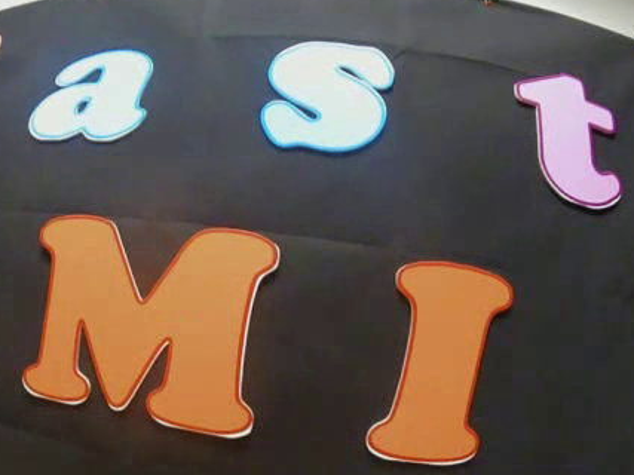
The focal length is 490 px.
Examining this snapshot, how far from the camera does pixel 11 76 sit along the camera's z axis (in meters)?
0.726

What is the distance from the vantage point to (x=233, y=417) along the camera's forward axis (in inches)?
22.54

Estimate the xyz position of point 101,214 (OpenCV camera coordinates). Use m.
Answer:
(-0.295, -0.051, 0.646)

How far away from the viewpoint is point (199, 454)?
1.848ft

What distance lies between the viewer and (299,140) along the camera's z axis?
667 mm

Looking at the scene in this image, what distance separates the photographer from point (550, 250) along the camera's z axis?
0.633m

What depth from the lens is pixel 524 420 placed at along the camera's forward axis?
0.577 meters

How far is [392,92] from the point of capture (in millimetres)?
697

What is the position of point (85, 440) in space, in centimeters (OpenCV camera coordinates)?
(-32.1, 30.4, 56.6)

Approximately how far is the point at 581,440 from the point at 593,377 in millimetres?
101

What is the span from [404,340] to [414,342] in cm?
1.3

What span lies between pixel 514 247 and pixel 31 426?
74.2 centimetres

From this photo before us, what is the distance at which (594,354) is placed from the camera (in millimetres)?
600

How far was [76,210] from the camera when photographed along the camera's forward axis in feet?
2.127

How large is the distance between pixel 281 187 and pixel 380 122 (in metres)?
0.181

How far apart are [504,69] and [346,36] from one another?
0.827ft

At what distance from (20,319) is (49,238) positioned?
14.3 cm

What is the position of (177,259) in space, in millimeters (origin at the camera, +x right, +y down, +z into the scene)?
(-178, 27, 619)
